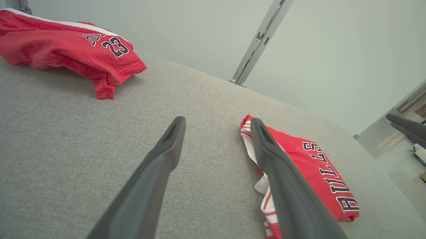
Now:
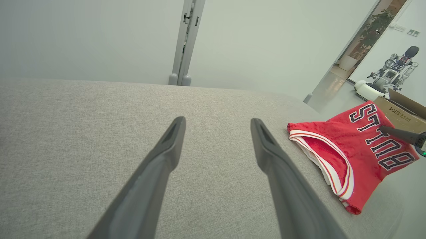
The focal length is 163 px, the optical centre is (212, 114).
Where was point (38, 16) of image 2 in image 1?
[154, 11]
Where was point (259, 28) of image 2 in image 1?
[322, 57]
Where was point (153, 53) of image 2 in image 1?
[223, 58]
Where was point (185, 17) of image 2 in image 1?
[258, 36]
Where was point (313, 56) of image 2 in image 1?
[371, 97]
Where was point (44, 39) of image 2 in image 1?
[152, 29]
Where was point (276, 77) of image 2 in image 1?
[326, 107]
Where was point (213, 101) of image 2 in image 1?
[269, 103]
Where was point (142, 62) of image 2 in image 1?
[212, 63]
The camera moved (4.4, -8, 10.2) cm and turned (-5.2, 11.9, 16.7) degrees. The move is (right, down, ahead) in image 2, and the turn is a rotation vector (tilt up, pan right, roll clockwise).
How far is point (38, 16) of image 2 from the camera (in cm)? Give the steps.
Match in image 1: (154, 11)
Lens distortion: too large to triangulate
Depth ≈ 46.6 cm
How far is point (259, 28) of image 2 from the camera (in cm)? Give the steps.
Match in image 1: (322, 57)
Lens distortion: small
Without the rotation = (322, 57) rotated by (5.2, -11.9, -16.7) degrees = (261, 23)
Disparity in y = 23 - 28 = -5 px, too small to triangulate
Depth ≈ 76.9 cm
